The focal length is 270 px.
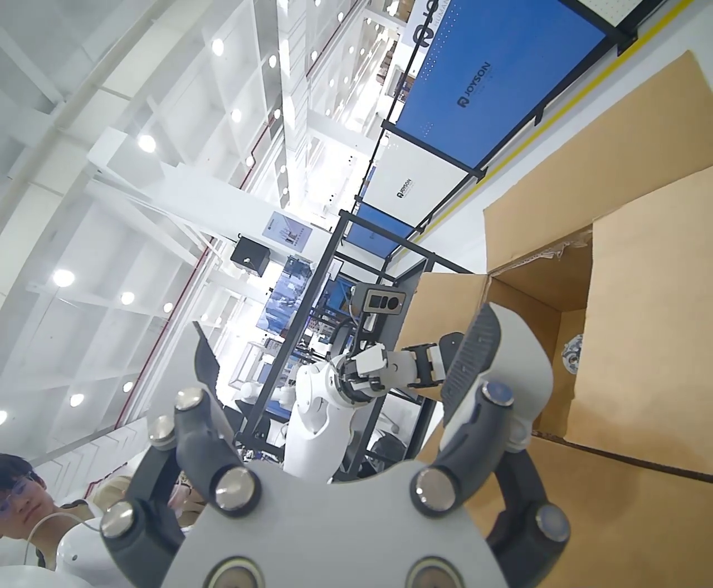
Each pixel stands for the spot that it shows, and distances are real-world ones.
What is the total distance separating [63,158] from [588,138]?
4.221 metres

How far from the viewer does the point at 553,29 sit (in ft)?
4.443

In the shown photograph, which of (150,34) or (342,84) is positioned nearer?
(150,34)

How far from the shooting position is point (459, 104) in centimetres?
196.8

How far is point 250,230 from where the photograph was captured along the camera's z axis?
3.561 m

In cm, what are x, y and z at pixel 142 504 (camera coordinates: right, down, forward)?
(-4.9, 5.0, 6.1)

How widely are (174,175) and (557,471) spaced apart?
14.663 feet

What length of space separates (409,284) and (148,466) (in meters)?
1.000

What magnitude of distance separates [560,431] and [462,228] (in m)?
2.247

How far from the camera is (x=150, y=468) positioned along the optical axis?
0.224 feet

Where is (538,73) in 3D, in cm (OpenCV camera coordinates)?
(123.8, -144.3, 158.9)

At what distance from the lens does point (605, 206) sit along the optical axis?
0.853ft

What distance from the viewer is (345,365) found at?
341 millimetres

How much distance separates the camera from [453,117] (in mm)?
2066

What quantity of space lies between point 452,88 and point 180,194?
340.5 centimetres

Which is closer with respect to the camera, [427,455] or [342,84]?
[427,455]

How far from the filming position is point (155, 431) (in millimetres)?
73

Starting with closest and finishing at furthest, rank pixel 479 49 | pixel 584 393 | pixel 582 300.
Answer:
pixel 584 393, pixel 582 300, pixel 479 49

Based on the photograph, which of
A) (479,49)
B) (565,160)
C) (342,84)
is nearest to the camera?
(565,160)

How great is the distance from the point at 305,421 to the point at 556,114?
2.371 m

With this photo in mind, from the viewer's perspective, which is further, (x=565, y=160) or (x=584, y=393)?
(x=565, y=160)

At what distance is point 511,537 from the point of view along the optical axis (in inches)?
2.47

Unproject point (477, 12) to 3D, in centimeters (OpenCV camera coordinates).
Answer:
(77.3, -168.5, 142.9)
